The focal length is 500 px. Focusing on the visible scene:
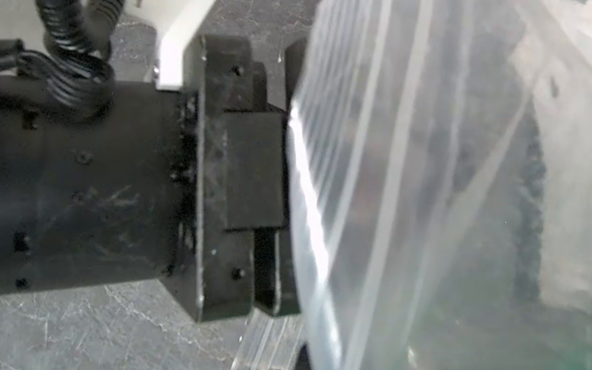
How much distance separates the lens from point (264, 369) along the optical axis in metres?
0.26

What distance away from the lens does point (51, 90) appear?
0.13 metres

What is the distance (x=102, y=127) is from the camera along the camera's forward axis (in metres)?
0.13

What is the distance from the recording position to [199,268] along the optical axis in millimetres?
119

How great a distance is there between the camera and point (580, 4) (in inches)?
8.56

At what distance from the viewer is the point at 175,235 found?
135 millimetres

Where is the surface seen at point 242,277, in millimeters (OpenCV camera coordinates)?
(-11, 18, 121)

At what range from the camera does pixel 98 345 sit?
0.979 ft

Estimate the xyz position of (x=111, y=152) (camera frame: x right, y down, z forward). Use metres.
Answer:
(-0.045, -0.009, 0.129)

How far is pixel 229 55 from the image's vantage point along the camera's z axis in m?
0.12

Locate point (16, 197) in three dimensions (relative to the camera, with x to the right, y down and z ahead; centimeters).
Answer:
(-6.2, 0.1, 12.1)

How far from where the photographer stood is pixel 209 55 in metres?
0.12
